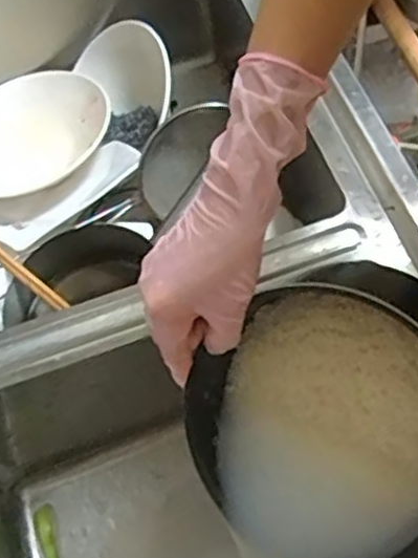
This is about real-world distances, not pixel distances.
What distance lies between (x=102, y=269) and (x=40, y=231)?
0.337 feet

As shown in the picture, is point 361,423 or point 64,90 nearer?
point 361,423

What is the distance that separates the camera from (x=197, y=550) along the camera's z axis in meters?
0.752

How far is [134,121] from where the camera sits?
95.4cm

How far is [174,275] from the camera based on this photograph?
16.69 inches

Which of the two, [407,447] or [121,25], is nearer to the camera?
[407,447]

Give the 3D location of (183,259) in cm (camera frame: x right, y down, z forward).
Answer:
(-1.4, -1.2, 42.5)

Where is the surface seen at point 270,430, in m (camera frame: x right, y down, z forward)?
(0.047, 0.111, 0.524)

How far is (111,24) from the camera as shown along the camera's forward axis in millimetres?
990

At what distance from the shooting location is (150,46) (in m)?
0.948

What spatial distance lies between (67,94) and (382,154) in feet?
1.697

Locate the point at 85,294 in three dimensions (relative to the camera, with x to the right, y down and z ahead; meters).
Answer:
(-0.148, 0.017, 0.875)

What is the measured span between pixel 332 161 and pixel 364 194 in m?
0.048

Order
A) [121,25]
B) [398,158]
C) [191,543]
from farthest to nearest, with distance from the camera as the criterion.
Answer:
1. [121,25]
2. [191,543]
3. [398,158]

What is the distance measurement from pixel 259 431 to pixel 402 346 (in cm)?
12.4

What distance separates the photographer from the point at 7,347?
603mm

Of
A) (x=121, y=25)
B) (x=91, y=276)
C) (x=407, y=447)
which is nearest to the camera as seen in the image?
(x=407, y=447)

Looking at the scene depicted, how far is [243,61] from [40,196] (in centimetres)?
54.8

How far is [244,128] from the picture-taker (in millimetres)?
408

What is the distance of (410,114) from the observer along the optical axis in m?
1.298

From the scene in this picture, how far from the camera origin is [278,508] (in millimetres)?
518

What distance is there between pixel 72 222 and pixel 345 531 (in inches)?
19.57
